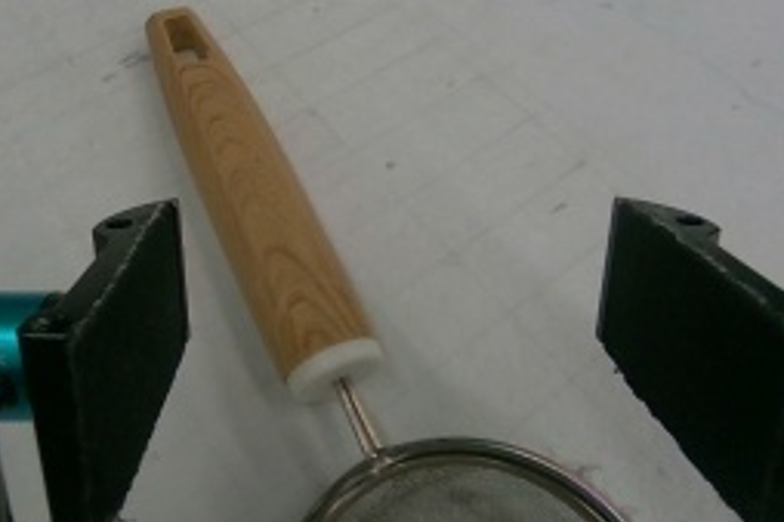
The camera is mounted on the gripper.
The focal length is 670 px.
Input: To pick up the handle seen at (248,174), how wide is it across?
Output: 2.1cm
Input: Range to the handle seen at (248,174)?
(A) 6.5cm (B) 22.8cm (C) 9.9cm (D) 15.0cm
Output: D
